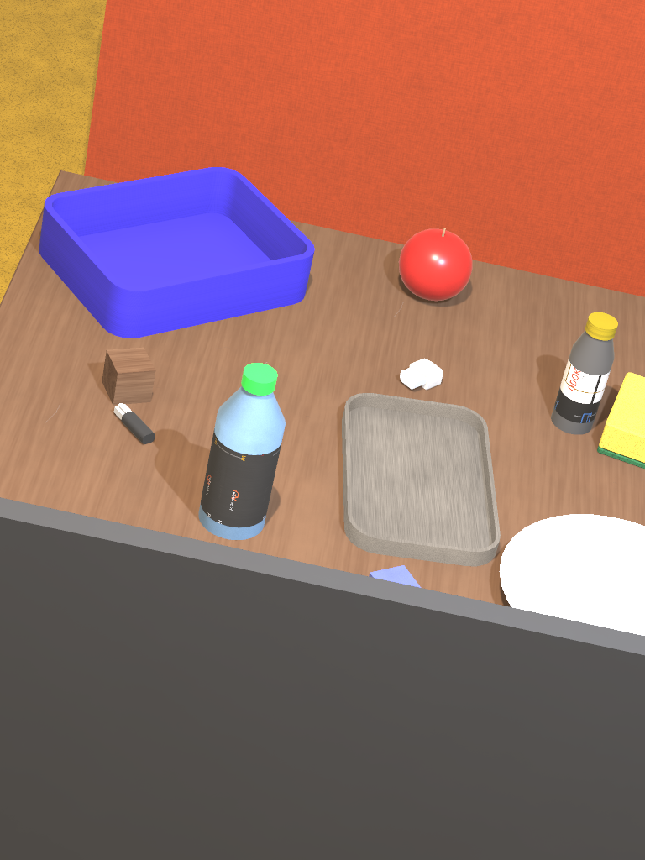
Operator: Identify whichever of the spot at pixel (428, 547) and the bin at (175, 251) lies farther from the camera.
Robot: The bin at (175, 251).
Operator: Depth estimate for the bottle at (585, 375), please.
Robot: The camera is 2.07 m from the bottle at (585, 375).
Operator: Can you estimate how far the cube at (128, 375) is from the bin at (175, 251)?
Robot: Just about 0.29 m.
